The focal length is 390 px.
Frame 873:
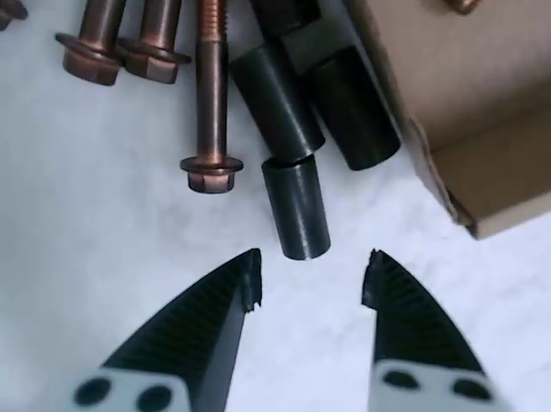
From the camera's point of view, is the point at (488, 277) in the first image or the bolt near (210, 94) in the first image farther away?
The point at (488, 277) in the first image.
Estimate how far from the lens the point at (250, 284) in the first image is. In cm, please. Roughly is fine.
12 cm.
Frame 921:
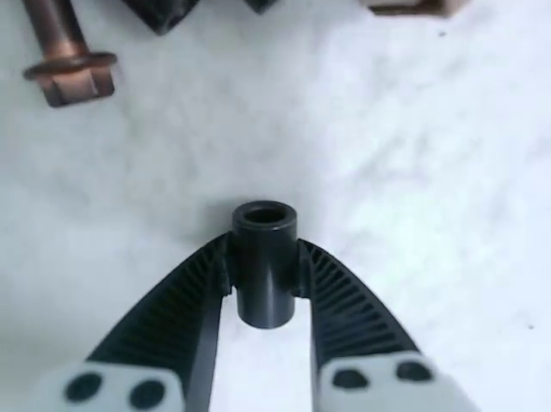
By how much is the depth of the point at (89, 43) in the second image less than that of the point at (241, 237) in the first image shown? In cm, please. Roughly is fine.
4 cm.
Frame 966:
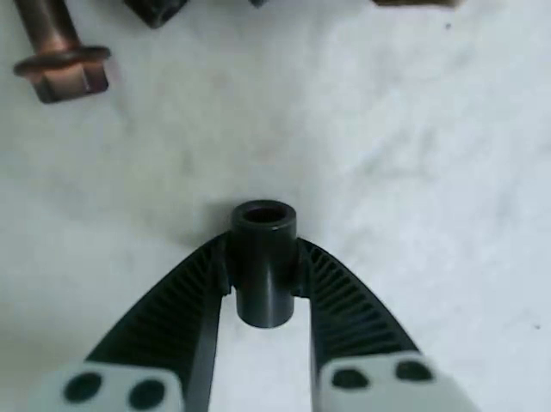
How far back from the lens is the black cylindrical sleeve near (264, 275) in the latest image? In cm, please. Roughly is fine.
12 cm.
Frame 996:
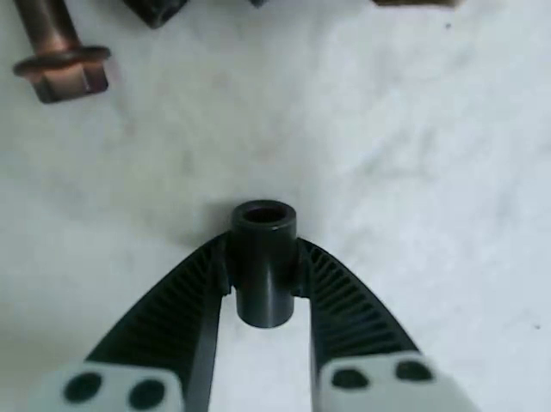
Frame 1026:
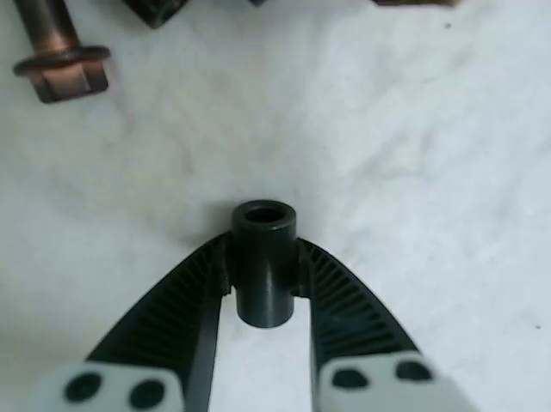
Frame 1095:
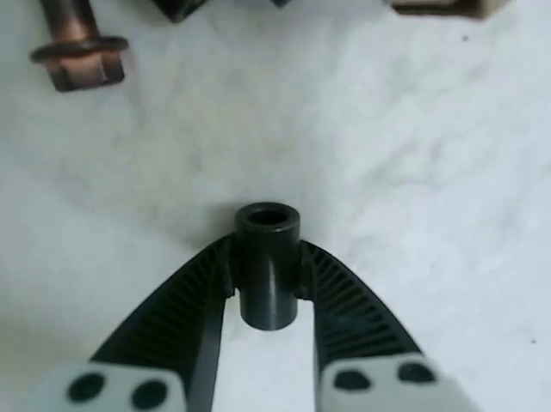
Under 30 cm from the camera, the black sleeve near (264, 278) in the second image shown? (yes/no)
Yes.
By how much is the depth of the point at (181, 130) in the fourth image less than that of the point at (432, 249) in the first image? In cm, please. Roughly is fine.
4 cm.
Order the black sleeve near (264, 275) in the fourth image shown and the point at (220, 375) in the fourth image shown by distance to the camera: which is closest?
The black sleeve near (264, 275) in the fourth image shown.
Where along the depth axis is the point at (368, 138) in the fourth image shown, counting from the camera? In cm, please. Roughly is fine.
12 cm.
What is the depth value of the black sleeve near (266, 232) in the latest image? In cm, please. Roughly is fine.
11 cm.
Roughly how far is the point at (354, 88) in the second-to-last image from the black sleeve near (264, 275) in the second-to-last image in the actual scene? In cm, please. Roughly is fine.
6 cm.
